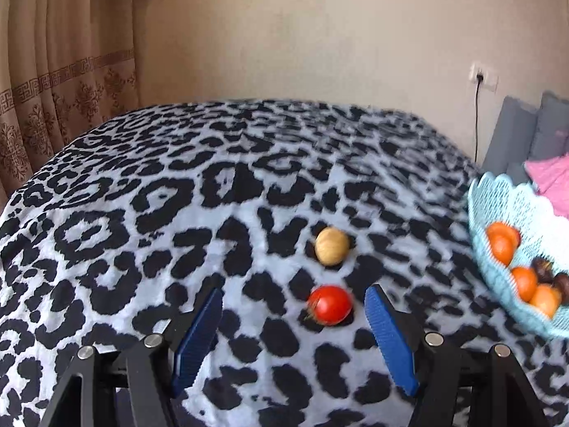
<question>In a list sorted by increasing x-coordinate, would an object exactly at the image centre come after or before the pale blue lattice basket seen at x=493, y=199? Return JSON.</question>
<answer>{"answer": "before"}</answer>
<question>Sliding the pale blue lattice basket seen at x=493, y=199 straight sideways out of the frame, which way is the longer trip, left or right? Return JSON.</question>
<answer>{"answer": "left"}</answer>
